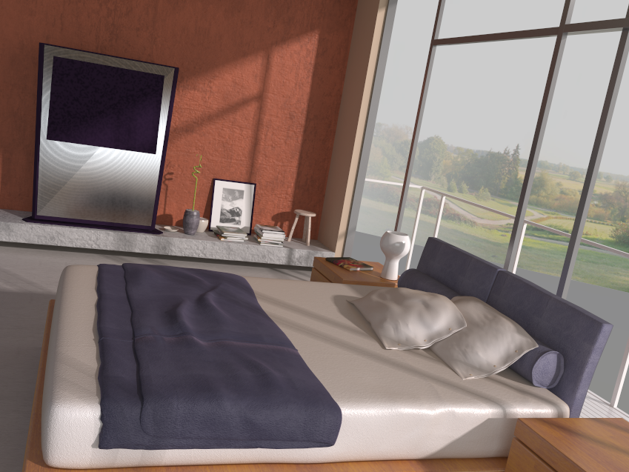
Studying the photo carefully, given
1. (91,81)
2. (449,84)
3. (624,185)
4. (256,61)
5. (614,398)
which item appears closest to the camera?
(614,398)

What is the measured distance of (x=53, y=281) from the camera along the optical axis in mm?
5251

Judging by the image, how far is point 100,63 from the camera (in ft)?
19.5

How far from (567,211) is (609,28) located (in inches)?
765

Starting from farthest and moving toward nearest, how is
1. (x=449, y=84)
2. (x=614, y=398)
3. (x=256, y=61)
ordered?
(x=449, y=84) > (x=256, y=61) > (x=614, y=398)

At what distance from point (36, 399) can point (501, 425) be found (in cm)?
197

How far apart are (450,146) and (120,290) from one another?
20668 millimetres

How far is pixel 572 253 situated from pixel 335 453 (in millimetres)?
2055

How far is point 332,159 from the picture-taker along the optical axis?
723 cm

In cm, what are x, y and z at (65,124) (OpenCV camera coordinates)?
(-224, -100, 591)

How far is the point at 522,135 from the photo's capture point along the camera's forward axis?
2213 centimetres

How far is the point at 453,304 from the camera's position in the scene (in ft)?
11.5

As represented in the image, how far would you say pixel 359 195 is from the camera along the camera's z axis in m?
6.81

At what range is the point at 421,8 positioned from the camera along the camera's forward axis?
22821 millimetres

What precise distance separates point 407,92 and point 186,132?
1769 cm

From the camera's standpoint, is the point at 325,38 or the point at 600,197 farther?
the point at 600,197

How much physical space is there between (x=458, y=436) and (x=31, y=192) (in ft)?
16.7

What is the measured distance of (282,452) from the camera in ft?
8.17

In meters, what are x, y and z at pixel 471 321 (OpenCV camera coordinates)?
(0.81, 0.44, 3.37)

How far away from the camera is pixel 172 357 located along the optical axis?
2642 millimetres

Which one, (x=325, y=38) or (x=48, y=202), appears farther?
(x=325, y=38)

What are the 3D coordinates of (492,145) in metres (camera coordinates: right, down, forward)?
(6.07, -3.08, 22.51)

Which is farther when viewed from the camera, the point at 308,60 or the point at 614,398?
the point at 308,60
